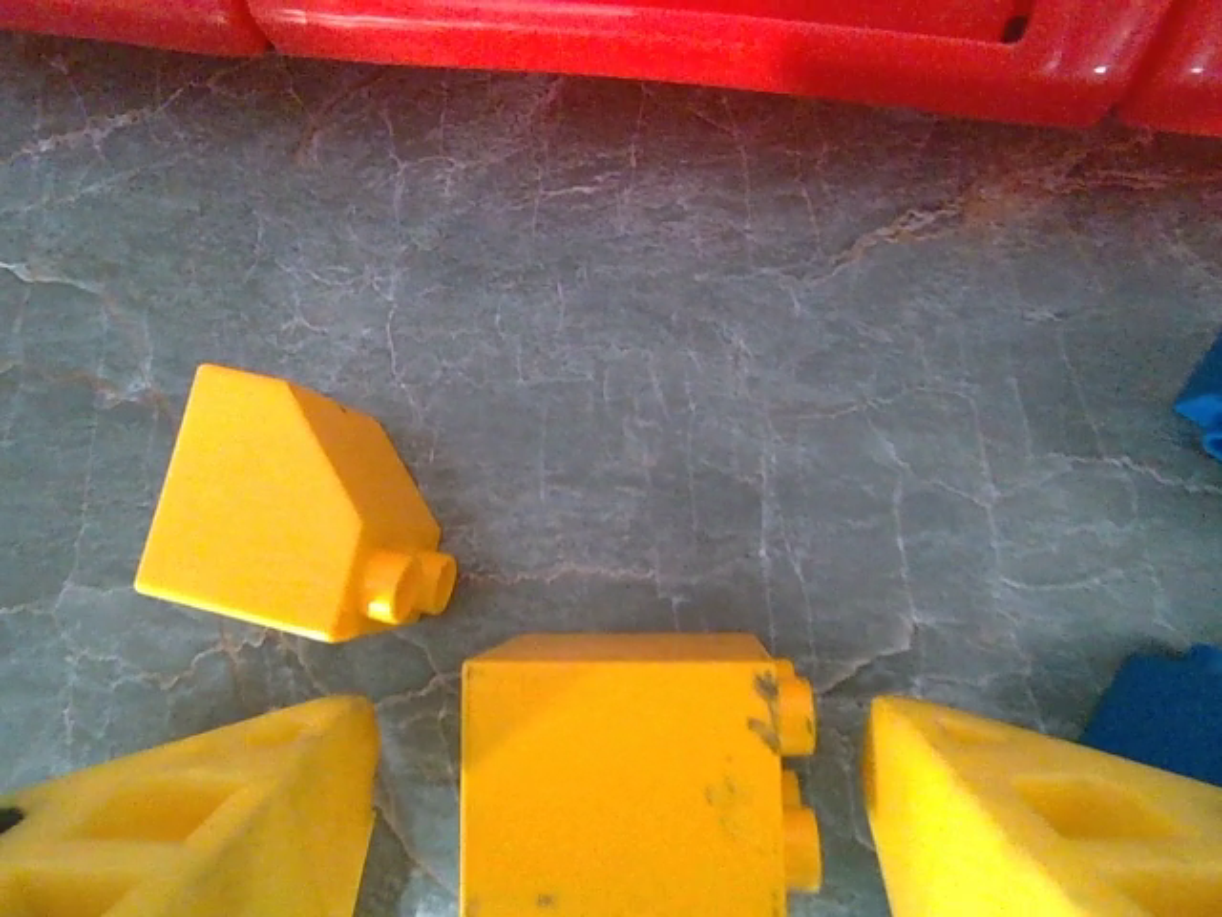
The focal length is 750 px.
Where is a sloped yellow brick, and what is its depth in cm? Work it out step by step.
Position in the image: (287, 507)
Edge pixels: (166, 474), (438, 547)
Apparent size = sqrt((438 - 166)^2 + (547 - 474)^2) = 282 px
Real size: about 3.9 cm
Depth = focal length * real size / apparent size = 750 * 3.9 / 282 = 10.4 cm
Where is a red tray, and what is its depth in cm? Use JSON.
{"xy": [669, 48], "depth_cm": 10.0}
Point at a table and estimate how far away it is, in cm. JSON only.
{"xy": [669, 344], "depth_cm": 12.7}
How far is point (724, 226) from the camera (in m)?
0.128
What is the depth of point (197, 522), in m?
0.098
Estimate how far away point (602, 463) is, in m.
0.125
